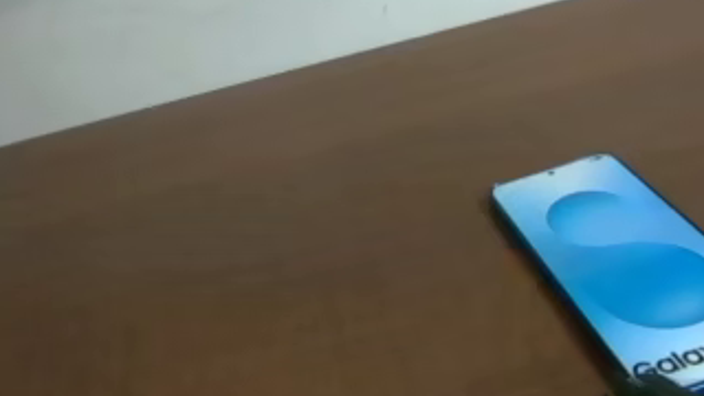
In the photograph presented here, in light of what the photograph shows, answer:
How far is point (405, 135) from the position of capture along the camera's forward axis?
500 millimetres

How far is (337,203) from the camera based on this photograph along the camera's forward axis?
1.464 feet

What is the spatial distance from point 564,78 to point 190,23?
0.303 metres

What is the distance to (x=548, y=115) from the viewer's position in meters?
0.487

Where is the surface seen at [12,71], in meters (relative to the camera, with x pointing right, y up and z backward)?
(-0.290, 0.107, -0.581)

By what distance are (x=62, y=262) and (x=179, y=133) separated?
162 mm

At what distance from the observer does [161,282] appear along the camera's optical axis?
41.2 centimetres

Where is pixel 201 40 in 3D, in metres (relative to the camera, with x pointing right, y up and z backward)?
(-0.130, 0.135, -0.599)

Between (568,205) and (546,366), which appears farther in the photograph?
(568,205)

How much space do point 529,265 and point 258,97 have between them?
0.996 feet

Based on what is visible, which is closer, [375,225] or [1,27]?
[375,225]

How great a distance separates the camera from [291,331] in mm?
361

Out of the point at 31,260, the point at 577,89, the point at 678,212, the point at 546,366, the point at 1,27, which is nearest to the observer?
the point at 546,366

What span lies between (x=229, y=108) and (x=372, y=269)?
0.256 m

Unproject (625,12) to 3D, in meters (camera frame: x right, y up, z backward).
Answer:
(0.223, 0.153, -0.596)

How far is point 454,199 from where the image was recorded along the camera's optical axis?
428 mm

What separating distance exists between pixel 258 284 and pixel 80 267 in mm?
127

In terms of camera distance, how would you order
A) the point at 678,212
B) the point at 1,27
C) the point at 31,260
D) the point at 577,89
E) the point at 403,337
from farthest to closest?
the point at 1,27
the point at 577,89
the point at 31,260
the point at 678,212
the point at 403,337

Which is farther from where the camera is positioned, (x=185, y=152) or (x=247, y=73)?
(x=247, y=73)

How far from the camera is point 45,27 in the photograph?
1.861 feet

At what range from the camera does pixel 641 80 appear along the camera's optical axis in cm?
50.3

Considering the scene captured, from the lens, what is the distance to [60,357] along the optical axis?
373mm

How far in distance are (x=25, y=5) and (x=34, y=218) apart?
18.4cm
